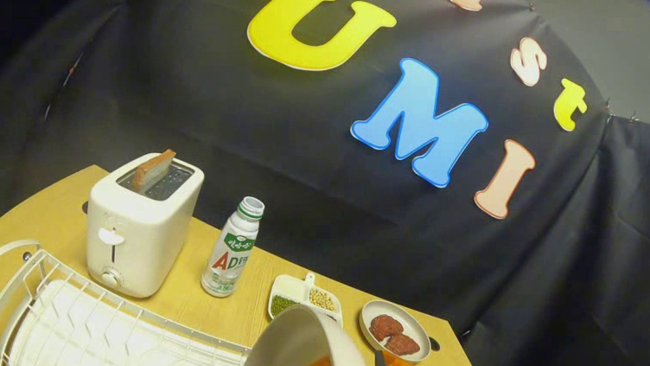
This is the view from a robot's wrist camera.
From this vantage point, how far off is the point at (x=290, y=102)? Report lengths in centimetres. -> 65.4 cm
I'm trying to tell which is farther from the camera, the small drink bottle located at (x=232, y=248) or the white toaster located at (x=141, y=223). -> the small drink bottle
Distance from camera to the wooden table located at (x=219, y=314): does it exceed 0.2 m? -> yes
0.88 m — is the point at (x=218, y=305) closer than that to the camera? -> yes
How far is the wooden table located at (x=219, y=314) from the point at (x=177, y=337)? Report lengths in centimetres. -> 9.9 cm
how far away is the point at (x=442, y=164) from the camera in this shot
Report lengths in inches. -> 30.4 in
